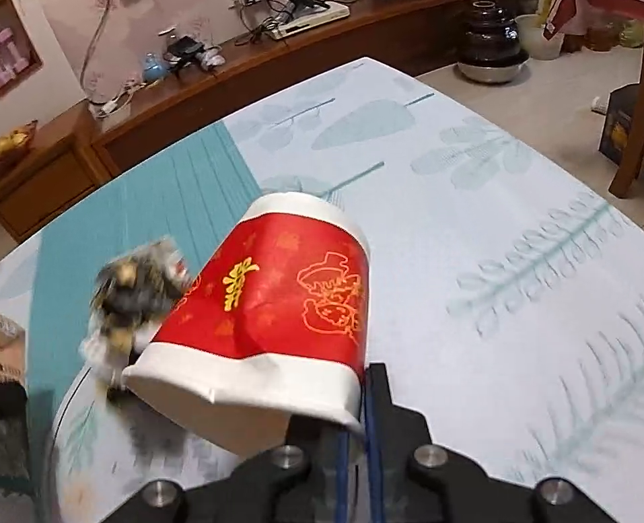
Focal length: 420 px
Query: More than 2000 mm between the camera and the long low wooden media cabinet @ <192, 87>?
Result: no
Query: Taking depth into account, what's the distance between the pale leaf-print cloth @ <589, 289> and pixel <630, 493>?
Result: 107 mm
